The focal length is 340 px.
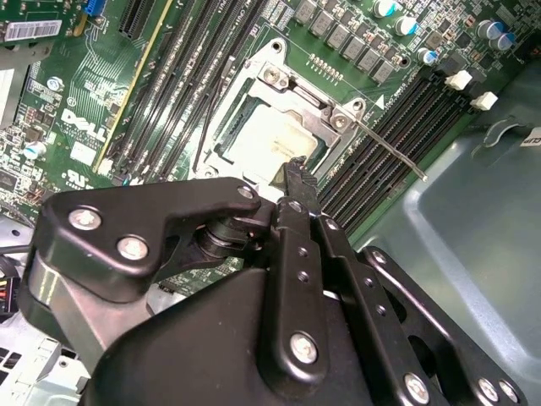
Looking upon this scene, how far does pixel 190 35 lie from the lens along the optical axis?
0.560ft

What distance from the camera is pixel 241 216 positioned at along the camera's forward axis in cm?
11.2

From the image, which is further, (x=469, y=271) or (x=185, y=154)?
(x=185, y=154)

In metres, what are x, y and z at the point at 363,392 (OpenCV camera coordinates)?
(0.020, 0.040, 0.070)

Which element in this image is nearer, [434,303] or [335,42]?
[434,303]

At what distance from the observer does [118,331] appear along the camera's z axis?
0.210 ft

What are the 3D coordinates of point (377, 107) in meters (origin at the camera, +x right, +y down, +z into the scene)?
(0.062, -0.053, 0.192)

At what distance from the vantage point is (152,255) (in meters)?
0.072

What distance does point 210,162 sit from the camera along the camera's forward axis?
20.2 cm

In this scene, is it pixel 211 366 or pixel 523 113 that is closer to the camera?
pixel 211 366

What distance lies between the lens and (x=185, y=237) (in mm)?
101

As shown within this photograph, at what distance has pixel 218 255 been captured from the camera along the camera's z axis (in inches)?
4.43

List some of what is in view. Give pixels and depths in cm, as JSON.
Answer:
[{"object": "thin silver locking lever", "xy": [390, 150], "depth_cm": 20.1}, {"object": "cpu", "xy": [266, 140], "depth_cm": 19.4}]

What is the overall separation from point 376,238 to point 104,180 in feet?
0.598

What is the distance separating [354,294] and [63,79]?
0.189 meters

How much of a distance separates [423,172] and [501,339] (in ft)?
0.359

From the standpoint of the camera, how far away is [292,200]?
132 mm

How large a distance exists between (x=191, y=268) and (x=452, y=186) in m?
0.161
